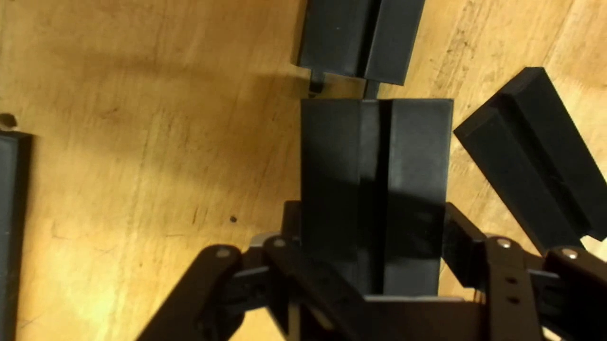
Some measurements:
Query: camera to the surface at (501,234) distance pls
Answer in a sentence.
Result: The surface at (501,234) sits 26.9 cm from the camera.
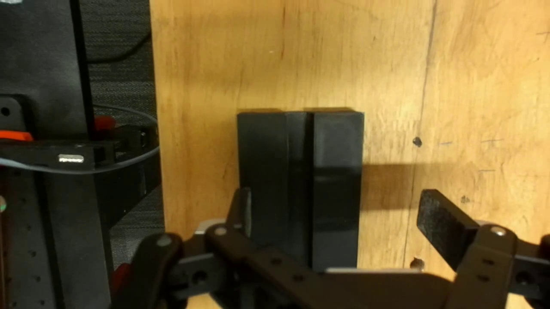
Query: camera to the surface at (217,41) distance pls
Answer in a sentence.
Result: The surface at (217,41) sits 16.0 cm from the camera.
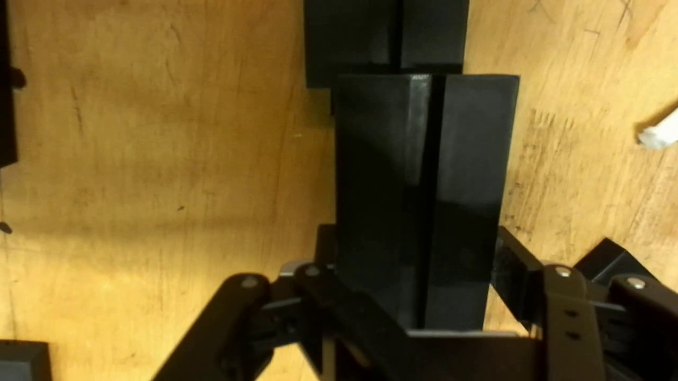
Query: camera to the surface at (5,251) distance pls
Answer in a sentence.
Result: The surface at (5,251) sits 18.5 cm from the camera.
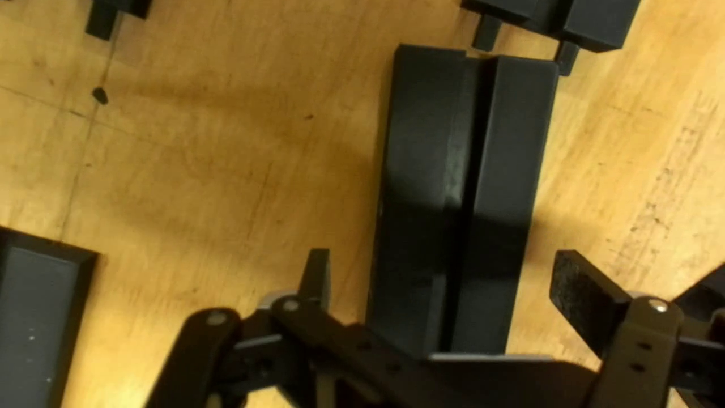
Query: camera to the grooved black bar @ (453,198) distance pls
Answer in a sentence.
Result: The grooved black bar @ (453,198) sits 17.6 cm from the camera.
